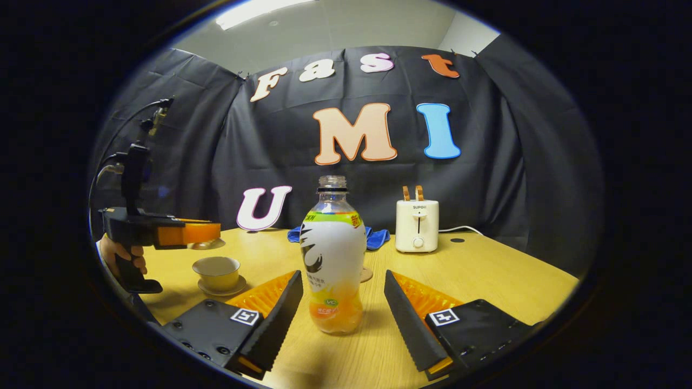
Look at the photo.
The range from the camera to the teacup seen at (217, 272) is 208 mm.
As for the lid seen at (207, 245) and the bottle seen at (332, 259), the farther away is the lid.
The lid seen at (207, 245) and the bottle seen at (332, 259) sit about 214 mm from each other.
The vector from point (410, 273) to the teacup seen at (217, 272) has a length of 402 mm.
In camera coordinates, point (410, 273) has a depth of 357 mm.
The vector from point (270, 85) to point (225, 130) has a length of 497 mm.
